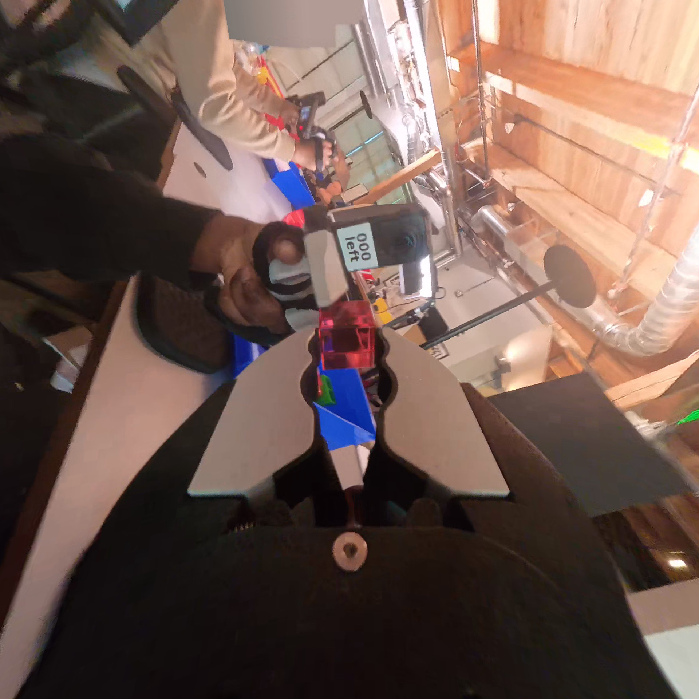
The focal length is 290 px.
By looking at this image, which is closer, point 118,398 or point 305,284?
point 305,284

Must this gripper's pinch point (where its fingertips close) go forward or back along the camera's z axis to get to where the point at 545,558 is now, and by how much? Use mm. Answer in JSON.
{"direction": "back", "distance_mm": 92}

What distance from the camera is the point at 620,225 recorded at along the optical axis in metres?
3.168

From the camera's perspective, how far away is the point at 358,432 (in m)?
0.497

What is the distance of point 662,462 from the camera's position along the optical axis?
1.964 feet

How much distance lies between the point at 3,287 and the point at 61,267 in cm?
90.3

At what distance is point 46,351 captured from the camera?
838 millimetres

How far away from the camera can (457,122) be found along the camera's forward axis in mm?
4599

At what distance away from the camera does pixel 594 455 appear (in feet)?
2.049

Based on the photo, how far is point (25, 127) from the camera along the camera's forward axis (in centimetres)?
72.8

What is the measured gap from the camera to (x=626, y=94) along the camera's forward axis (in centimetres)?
238.1

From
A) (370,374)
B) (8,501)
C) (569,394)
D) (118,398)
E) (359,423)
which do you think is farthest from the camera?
(370,374)

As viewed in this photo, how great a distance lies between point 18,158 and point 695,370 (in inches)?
118.89

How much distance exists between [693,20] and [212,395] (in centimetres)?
363.2

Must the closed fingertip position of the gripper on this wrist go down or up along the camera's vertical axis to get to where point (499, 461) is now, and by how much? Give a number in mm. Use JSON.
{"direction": "down", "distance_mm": 35}

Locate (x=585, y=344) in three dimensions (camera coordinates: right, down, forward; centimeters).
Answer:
(361.5, -8.1, 449.7)

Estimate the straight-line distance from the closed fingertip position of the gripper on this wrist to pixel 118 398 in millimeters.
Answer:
239

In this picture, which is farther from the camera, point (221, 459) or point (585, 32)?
point (585, 32)

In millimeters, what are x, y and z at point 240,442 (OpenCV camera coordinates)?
(-27, 23, 73)

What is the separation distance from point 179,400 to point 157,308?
0.104 meters

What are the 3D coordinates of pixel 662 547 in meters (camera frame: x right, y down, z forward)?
(5.025, 3.178, 4.710)

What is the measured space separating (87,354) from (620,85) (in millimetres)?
3985

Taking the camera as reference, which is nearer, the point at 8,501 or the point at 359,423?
the point at 8,501

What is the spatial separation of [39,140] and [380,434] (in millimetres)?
370

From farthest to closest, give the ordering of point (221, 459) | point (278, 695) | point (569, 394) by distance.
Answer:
1. point (569, 394)
2. point (221, 459)
3. point (278, 695)

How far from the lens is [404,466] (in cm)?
6.9

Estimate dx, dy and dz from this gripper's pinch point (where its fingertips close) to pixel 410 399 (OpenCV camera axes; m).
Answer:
(0.018, 0.023, -0.057)
